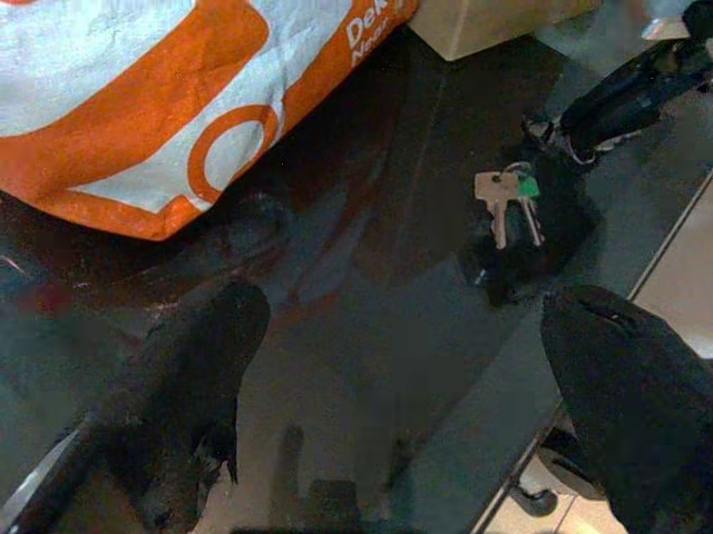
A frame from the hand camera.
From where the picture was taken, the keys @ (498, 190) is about 27.1 centimeters away.
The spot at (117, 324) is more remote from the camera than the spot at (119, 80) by 6.5 centimeters.
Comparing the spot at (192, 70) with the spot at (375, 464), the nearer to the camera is the spot at (192, 70).
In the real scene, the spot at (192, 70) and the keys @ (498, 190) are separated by 17.8 centimeters, point to point.
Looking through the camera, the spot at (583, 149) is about 29.5 centimeters away.
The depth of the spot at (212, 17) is 17.7 centimeters.
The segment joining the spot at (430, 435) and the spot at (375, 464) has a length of 3.0 centimeters.
